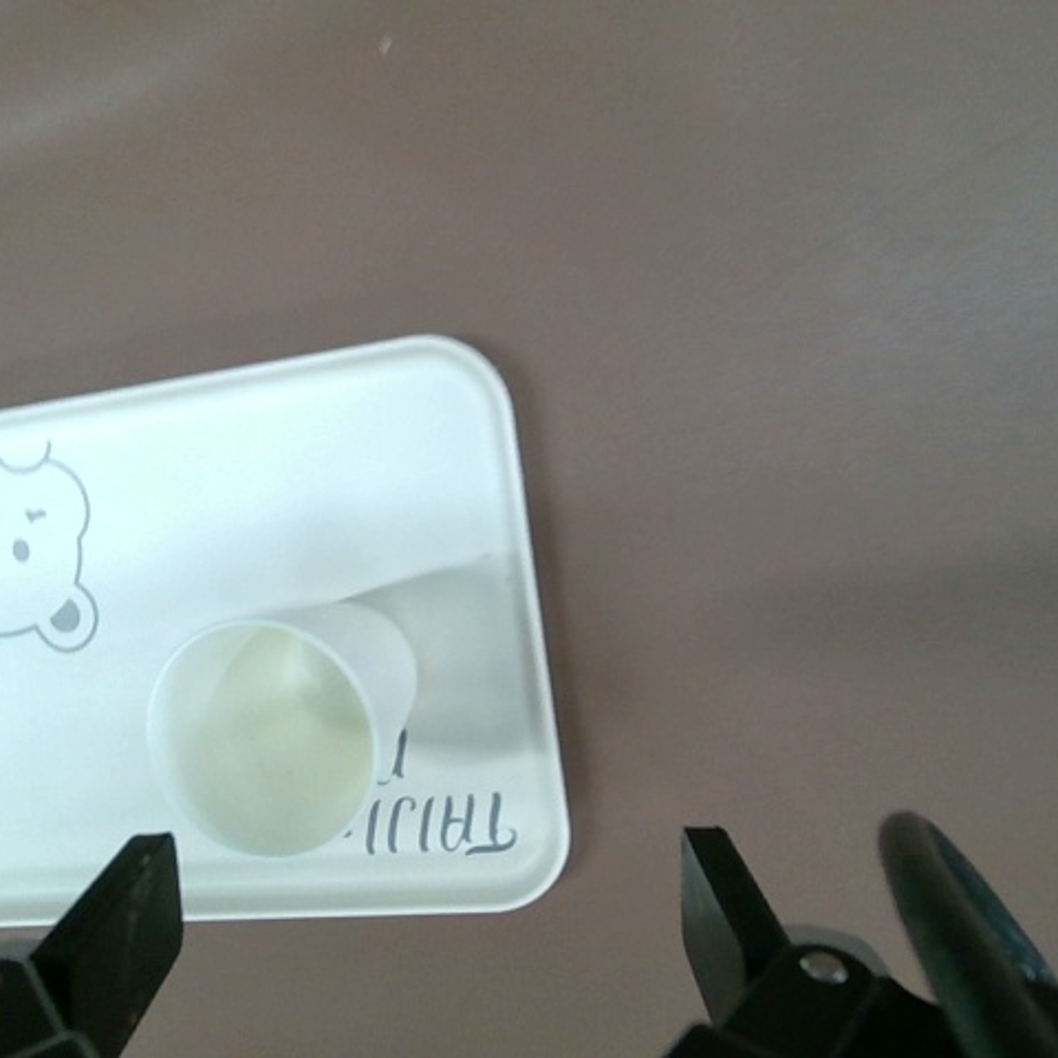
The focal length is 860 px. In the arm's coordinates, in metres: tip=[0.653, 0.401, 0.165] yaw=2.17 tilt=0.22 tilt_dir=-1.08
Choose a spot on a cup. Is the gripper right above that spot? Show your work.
Cup: pixel (276, 710)
Spot straight below the gripper: (544, 652)
Offset right in the image ≈ -0.102 m
Offset up in the image ≈ -0.024 m
Image right, in the arm's axes = (cos(yaw), sin(yaw)) = (cos(2.17), sin(2.17)) = (-0.564, 0.826)
Image up, in the arm's axes = (-sin(yaw), cos(yaw)) = (-0.826, -0.564)
Move = offset right * image right + offset up * image up = -0.102 * (-0.564, 0.826) + (-0.024) * (-0.826, -0.564) = (0.077, -0.071) m
New position = tip + move = (0.653, 0.401) + (0.077, -0.071) = (0.730, 0.330) m
Distance to move = sqrt(0.077^2 + (-0.071)^2) = 0.105 m
Lined up (within 0.02 m)? 0.105 >= 0.02, so no
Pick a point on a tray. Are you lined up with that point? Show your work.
Tray: pixel (159, 512)
Spot straight below the gripper: (544, 652)
Offset right in the image ≈ -0.160 m
Offset up in the image ≈ 0.051 m
Image right, in the arm's axes = (cos(yaw), sin(yaw)) = (cos(2.17), sin(2.17)) = (-0.564, 0.826)
Image up, in the arm's axes = (-sin(yaw), cos(yaw)) = (-0.826, -0.564)
Move = offset right * image right + offset up * image up = -0.160 * (-0.564, 0.826) + 0.051 * (-0.826, -0.564) = (0.048, -0.161) m
New position = tip + move = (0.653, 0.401) + (0.048, -0.161) = (0.701, 0.240) m
Distance to move = sqrt(0.048^2 + (-0.161)^2) = 0.168 m
Lined up (within 0.02 m)? 0.168 >= 0.02, so no
